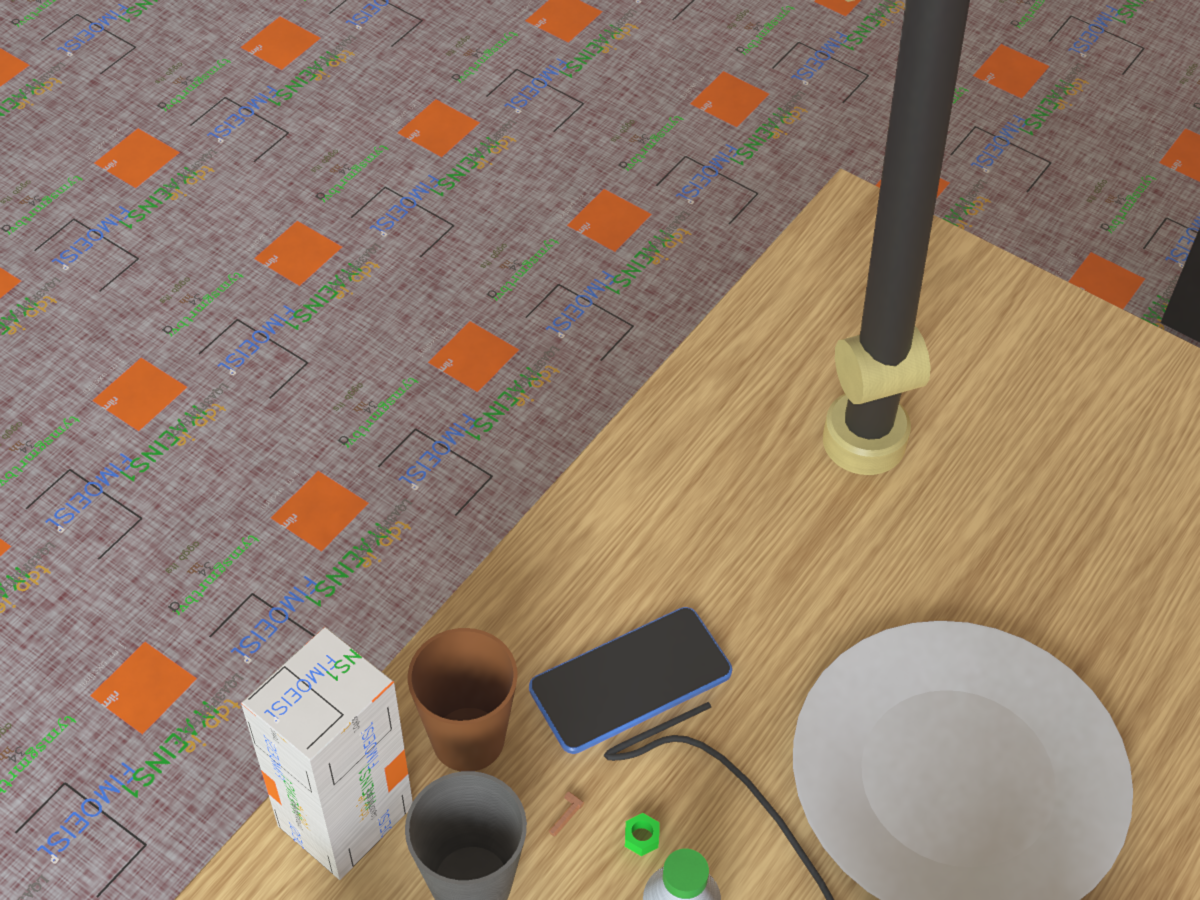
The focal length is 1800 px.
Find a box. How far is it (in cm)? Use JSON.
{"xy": [331, 751], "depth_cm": 120.7}
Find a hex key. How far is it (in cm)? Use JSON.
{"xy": [567, 813], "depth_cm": 137.7}
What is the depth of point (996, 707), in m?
1.44
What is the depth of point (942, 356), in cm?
165.8
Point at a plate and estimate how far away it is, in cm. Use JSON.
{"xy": [961, 768], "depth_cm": 140.7}
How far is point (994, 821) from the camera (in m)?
1.38
